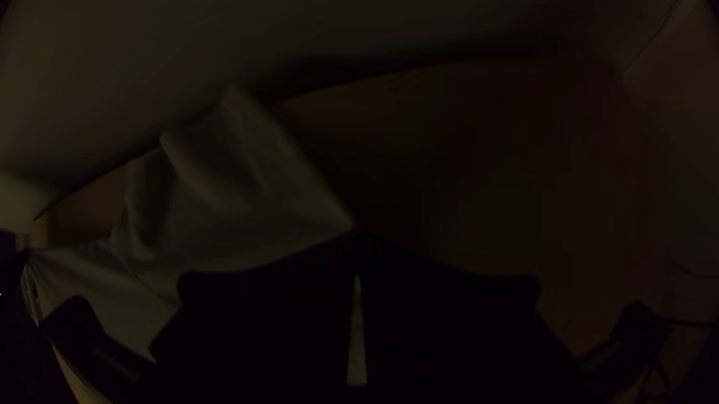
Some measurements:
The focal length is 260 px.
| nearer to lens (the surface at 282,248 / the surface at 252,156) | the surface at 282,248 |
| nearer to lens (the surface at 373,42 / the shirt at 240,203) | the shirt at 240,203 |
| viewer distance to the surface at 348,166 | 13.8 cm |
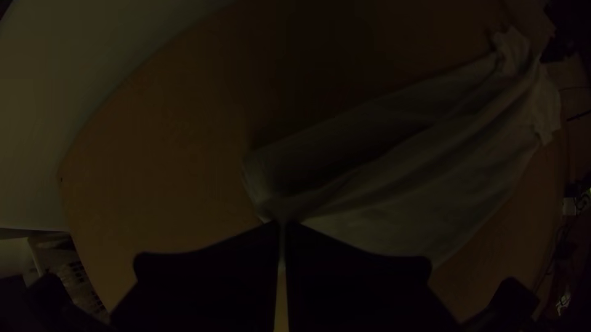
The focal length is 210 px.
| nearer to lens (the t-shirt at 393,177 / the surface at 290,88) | the t-shirt at 393,177 |
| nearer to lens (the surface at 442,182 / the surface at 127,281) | the surface at 442,182 |
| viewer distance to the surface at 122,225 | 20.0 cm |
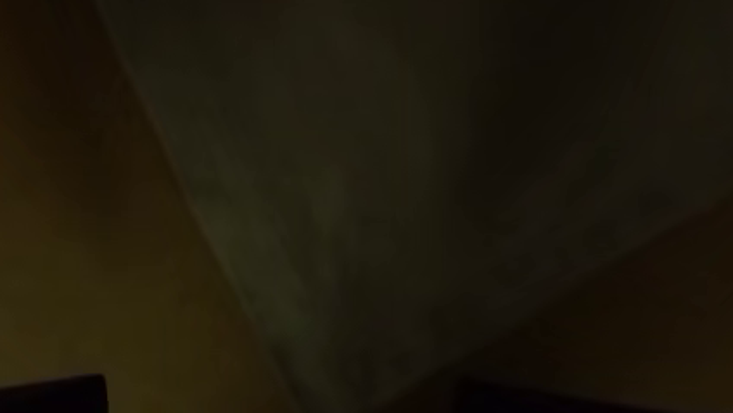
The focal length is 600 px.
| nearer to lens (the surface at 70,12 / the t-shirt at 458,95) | the surface at 70,12 |
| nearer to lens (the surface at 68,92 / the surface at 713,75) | the surface at 68,92 |
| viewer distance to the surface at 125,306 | 13.6 cm |
